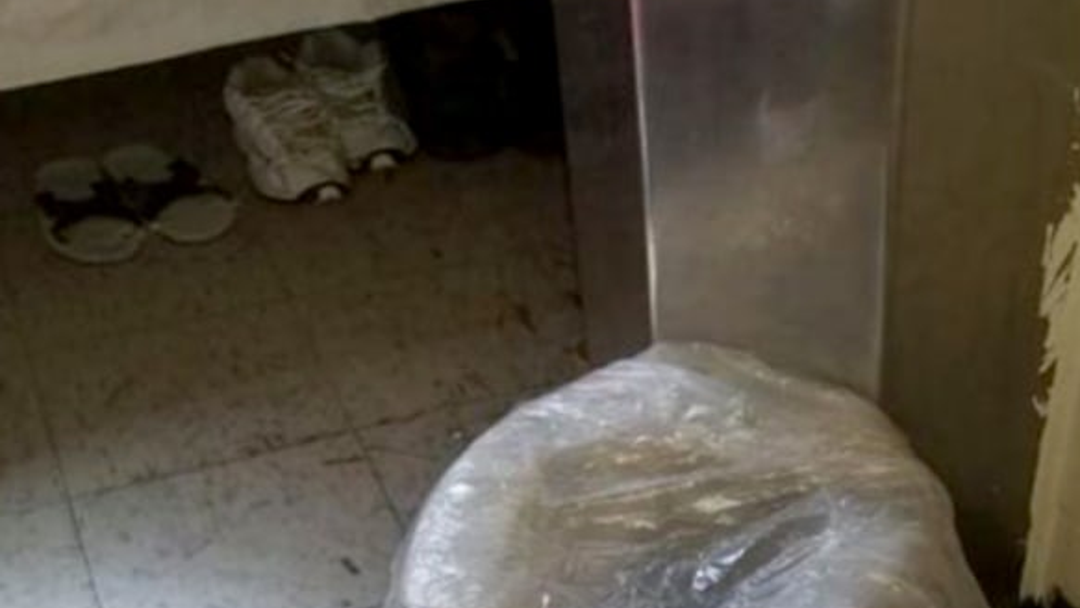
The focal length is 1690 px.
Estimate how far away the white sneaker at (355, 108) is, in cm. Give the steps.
Opposite edges: (329, 29), (380, 170)
Actual span parallel to the image plane ~ 21.0 cm
Span in the image = sqrt((380 - 329)**2 + (170 - 29)**2) = 150 px
Distance from the camera = focal length * actual span / span in the image = 1690 * 21.0 / 150 = 236.6 cm
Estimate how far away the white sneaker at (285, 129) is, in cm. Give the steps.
Opposite edges: (259, 56), (306, 200)
Actual span parallel to the image plane ~ 20.5 cm
Span in the image = sqrt((306 - 259)**2 + (200 - 56)**2) = 151 px
Distance from the camera = focal length * actual span / span in the image = 1690 * 20.5 / 151 = 229.4 cm
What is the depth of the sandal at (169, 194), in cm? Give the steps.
Opposite edges: (114, 149), (218, 239)
Actual span parallel to the image plane ~ 18.7 cm
Span in the image = sqrt((218 - 114)**2 + (239 - 149)**2) = 138 px
Distance from the camera = focal length * actual span / span in the image = 1690 * 18.7 / 138 = 229.0 cm
